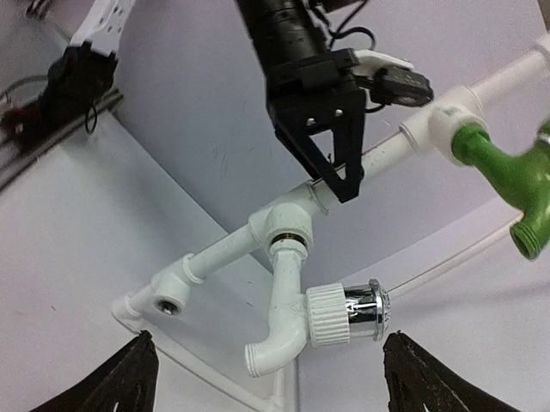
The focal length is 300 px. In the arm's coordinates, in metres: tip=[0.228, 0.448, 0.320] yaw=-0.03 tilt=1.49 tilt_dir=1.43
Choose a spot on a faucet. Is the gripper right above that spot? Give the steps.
Faucet: at (520, 178)
Going straight down, the gripper lands at: (33, 401)
Gap right in the image ≈ 0.038 m
Gap up in the image ≈ 0.049 m
Image right, in the arm's axes = (cos(yaw), sin(yaw)) = (cos(-0.03), sin(-0.03)) = (1.000, -0.030)
Image up, in the arm's axes = (-sin(yaw), cos(yaw)) = (0.030, 1.000)
Move = gap right × image right + gap up × image up = 0.038 × (1.000, -0.030) + 0.049 × (0.030, 1.000) = (0.039, 0.048) m
New position = tip + move = (0.228, 0.448) + (0.039, 0.048) = (0.267, 0.496) m
Distance to move = √(0.039² + 0.048²) = 0.062 m
Lined up (within 0.02 m)? 0.062 ≥ 0.02, so no
